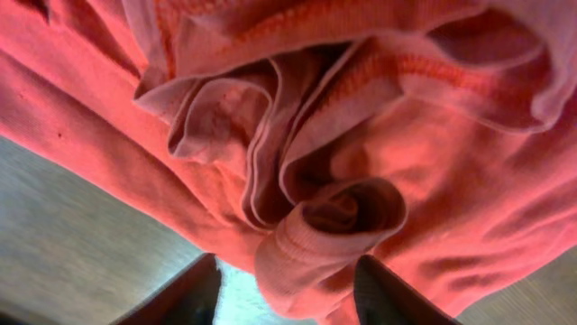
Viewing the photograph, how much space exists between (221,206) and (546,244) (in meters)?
0.14

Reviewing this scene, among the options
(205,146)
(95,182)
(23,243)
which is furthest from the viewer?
(23,243)

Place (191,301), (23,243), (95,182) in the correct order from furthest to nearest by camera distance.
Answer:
(23,243)
(95,182)
(191,301)

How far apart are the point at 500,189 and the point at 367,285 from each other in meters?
0.06

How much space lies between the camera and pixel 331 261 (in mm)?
88

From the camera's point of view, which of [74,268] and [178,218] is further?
[74,268]

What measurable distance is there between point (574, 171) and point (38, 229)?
248 millimetres

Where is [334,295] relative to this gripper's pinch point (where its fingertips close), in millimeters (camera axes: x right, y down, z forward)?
(19, 16, 17)

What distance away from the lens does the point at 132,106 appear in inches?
4.47

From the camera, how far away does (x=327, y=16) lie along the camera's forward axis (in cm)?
7.1

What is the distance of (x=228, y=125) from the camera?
0.309 ft

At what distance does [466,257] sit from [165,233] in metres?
0.15

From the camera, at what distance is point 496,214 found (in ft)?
0.35

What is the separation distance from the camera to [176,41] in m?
0.08

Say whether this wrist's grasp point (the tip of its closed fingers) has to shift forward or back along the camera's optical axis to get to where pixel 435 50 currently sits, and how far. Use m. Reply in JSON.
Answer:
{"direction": "back", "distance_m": 0.019}

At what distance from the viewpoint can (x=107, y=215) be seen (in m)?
0.16

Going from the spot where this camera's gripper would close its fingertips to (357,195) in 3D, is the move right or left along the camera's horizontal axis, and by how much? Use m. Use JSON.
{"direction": "right", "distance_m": 0.025}

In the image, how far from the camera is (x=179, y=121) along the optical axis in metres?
0.09

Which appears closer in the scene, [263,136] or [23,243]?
[263,136]

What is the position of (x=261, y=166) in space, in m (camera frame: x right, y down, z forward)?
(-0.008, 0.002, 0.095)

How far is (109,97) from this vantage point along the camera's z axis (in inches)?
4.44

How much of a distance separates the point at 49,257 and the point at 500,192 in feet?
0.75

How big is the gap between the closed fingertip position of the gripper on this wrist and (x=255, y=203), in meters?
0.03

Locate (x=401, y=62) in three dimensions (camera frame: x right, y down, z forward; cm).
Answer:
(3.2, -2.7, 8.0)

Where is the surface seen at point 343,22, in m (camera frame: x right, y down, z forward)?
(0.014, -0.034, 0.071)

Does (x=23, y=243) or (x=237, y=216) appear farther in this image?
(x=23, y=243)

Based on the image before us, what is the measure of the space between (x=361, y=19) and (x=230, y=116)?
46 millimetres
